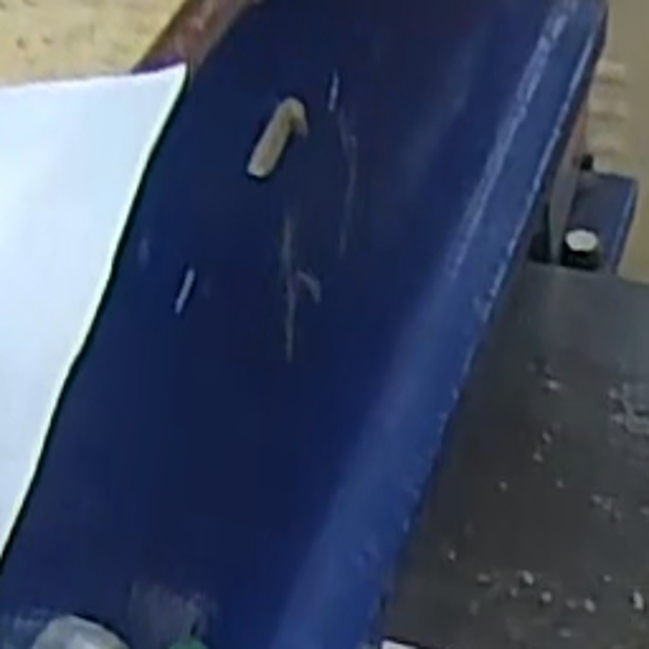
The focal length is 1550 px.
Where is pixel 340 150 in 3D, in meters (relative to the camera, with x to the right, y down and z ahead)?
(0.004, -0.043, 0.390)

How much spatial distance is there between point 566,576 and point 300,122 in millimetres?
321

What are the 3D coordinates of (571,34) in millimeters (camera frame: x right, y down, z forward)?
(104, -122, 662)

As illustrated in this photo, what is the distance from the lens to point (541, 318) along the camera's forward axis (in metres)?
0.730

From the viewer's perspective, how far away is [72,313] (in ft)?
0.731

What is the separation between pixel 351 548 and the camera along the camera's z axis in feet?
1.473

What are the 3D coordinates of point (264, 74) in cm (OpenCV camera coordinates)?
(-1.3, -5.2, 32.5)

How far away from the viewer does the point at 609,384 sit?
70.2 centimetres

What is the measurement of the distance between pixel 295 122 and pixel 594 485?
348mm

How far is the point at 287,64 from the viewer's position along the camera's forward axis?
1.100 ft

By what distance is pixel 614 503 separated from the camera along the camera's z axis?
64.2 centimetres

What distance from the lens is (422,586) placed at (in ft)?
1.968

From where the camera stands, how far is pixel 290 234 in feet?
1.184

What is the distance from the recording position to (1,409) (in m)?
0.209

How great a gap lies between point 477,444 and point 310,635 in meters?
0.250
